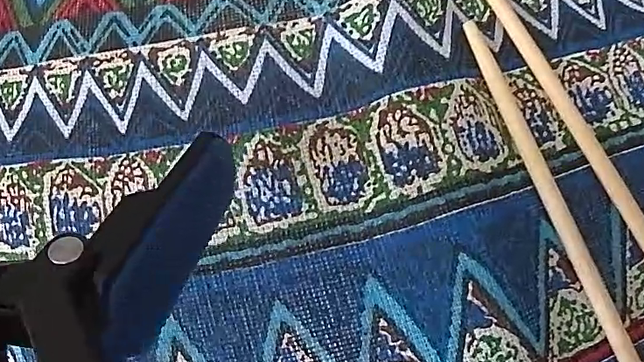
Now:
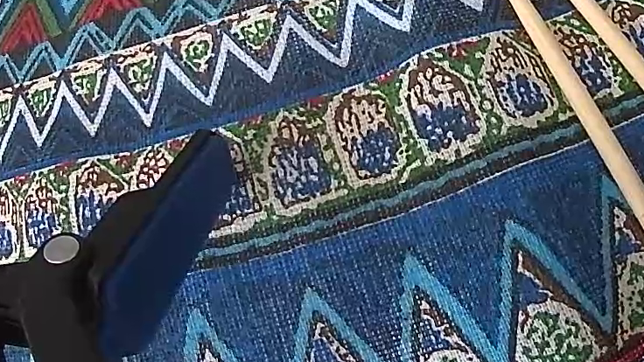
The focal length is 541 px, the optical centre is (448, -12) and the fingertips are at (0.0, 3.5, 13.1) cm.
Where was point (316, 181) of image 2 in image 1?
[288, 203]
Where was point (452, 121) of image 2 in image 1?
[416, 160]
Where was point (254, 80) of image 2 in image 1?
[229, 99]
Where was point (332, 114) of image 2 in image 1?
[307, 143]
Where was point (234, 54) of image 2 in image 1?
[210, 72]
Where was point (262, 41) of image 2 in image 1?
[239, 63]
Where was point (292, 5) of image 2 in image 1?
[269, 30]
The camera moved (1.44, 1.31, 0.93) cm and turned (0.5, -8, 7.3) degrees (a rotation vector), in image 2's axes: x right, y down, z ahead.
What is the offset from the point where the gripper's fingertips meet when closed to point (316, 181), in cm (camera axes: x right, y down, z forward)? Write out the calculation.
Same point in image 1: (288, 203)
Lens distortion: significant, but it mostly cancels in the depth
With the camera's turn undone = (288, 203) rotated by (-0.5, 8, -7.3) degrees = (395, 216)
Parallax in x = 395 − 316 = 79 px
Pixels from centre = 395 − 448 = -53 px
Depth = (focal length × move right − pixels from centre × move ahead) / parallax = (541 × 1.44 − (-53) × 0.93) / 79 = (779.04 − (-49.29)) / 79 = 828.33 / 79 = 10.5 cm
Right of the camera ≈ -2.8 cm
Down from the camera ≈ 4.0 cm
From the fingertips = (right, down, depth) − fingertips = (-2.8, 4.0, 10.5) − (0.0, 3.5, 13.1) = (-2.8, 0.5, -2.6) cm
If I closed now, would that point be between the fingertips? maybe
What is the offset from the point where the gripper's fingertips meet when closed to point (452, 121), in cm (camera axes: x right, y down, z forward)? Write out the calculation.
Same point in image 1: (416, 160)
Lens distortion: small
With the camera's turn undone = (416, 160) rotated by (-0.5, 8, -7.3) degrees = (514, 164)
Parallax in x = 514 − 452 = 62 px
Pixels from centre = 514 − 448 = 66 px
Depth = (focal length × move right − pixels from centre × move ahead) / parallax = (541 × 1.44 − 66 × 0.93) / 62 = (779.04 − 61.38) / 62 = 717.66 / 62 = 11.6 cm
Right of the camera = (x − centre x) × depth / focal length = (452 − 448) × 11.6 / 541 = 0.1 cm
Down from the camera = (y − centre y) × depth / focal length = (121 − (-12)) × 11.6 / 541 = 2.9 cm
From the fingertips = (right, down, depth) − fingertips = (0.1, 2.9, 11.6) − (0.0, 3.5, 13.1) = (0.1, -0.6, -1.5) cm
If I closed now, would that point be between the fingertips? yes
